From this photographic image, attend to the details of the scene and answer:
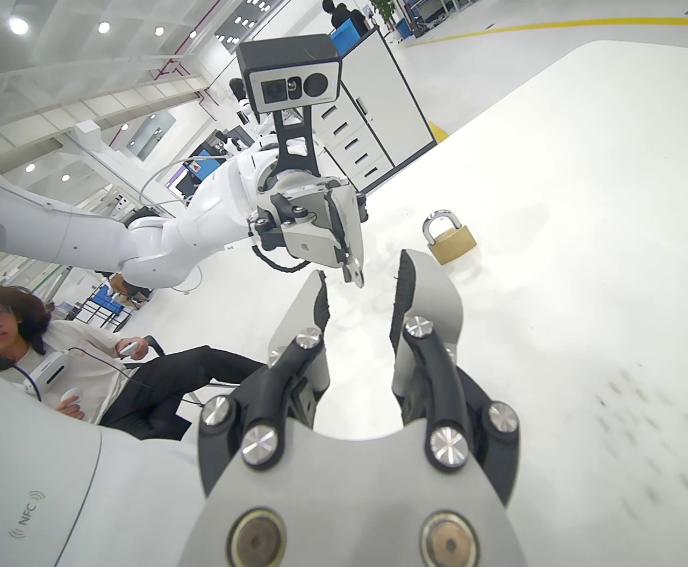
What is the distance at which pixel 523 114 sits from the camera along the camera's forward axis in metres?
0.37

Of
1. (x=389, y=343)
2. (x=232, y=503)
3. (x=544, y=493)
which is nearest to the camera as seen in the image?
(x=232, y=503)

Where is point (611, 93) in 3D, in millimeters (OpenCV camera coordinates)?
(320, -214, 278)

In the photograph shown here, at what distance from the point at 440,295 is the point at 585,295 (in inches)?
6.59

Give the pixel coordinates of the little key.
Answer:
(356, 279)

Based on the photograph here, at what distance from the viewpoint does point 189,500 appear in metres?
0.26

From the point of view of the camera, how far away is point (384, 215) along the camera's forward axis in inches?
17.64

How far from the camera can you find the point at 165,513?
0.786 feet

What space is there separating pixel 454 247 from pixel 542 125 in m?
0.23

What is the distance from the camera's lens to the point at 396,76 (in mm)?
1833

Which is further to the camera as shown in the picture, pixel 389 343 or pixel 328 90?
pixel 389 343

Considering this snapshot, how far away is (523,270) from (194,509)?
1.382ft

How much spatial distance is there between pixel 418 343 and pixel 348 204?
0.12 m

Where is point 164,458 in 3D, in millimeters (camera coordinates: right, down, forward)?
(-223, 231, 291)

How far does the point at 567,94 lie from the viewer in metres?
0.33

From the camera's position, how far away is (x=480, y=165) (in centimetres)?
36.0

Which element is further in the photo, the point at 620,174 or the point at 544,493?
the point at 620,174

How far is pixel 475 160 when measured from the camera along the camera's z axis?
0.37m

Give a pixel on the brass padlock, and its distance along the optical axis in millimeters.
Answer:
[450, 239], 271 millimeters
